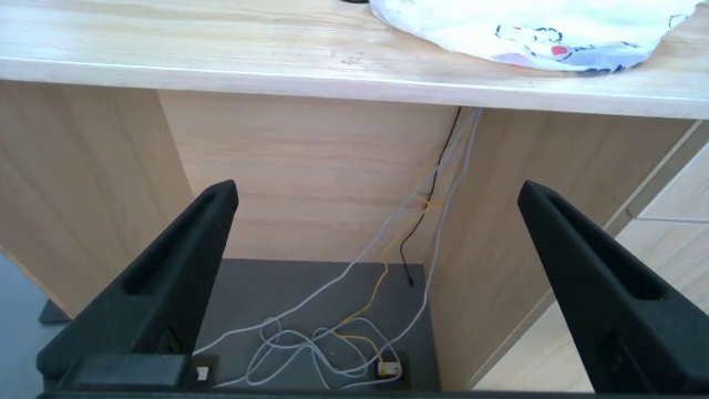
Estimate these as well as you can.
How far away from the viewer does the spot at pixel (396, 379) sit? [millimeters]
1053 millimeters
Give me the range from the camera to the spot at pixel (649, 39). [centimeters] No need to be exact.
34 centimeters
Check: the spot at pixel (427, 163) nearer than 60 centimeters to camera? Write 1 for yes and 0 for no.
0
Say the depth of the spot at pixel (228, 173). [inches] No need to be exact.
40 inches
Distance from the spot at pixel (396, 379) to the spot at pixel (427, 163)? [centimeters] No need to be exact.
62 centimeters
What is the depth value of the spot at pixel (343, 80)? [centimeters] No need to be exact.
28 centimeters
